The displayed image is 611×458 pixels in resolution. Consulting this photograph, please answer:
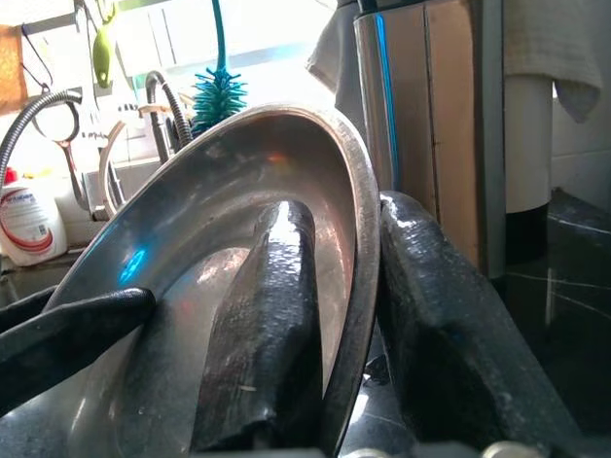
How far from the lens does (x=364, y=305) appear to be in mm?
70

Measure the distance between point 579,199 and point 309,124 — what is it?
484 mm

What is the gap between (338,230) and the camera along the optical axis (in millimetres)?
137

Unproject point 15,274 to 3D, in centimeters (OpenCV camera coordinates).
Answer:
(-47.4, 7.4, 62.8)

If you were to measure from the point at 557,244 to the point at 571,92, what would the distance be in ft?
0.472

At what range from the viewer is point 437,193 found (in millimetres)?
300

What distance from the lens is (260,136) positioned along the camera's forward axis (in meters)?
0.182

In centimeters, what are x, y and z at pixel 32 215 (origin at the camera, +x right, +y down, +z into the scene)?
(-43.3, -2.2, 60.8)

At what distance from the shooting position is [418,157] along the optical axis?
295 millimetres

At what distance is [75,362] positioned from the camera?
0.561ft

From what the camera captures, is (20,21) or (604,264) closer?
(604,264)

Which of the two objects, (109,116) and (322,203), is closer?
(322,203)

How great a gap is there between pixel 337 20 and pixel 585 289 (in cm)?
32.5

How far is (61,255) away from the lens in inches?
25.30

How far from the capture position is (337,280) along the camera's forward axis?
12.6cm

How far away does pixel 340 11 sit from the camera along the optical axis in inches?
14.80

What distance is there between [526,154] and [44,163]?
0.717m

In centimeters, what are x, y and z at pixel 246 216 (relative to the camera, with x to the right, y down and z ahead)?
(-3.1, -0.7, 20.1)

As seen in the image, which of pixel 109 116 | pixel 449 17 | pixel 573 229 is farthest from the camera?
pixel 109 116

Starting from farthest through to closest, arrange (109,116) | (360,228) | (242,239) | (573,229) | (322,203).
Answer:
(109,116) → (573,229) → (242,239) → (322,203) → (360,228)

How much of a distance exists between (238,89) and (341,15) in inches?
4.87

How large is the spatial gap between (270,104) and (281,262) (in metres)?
0.115

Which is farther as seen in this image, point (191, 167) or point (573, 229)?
point (573, 229)
